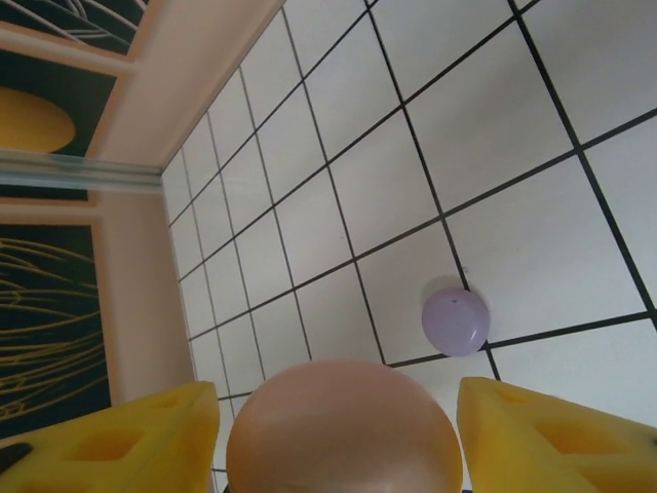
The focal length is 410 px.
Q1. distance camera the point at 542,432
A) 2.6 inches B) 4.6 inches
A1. A

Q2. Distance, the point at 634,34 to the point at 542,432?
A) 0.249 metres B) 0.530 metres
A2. A

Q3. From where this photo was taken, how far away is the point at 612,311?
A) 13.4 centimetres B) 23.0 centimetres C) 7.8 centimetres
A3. B

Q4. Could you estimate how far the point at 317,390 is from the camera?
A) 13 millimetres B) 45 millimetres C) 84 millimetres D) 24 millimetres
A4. C

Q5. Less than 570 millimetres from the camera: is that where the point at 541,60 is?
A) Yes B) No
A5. A

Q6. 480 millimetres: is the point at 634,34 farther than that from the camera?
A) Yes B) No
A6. B

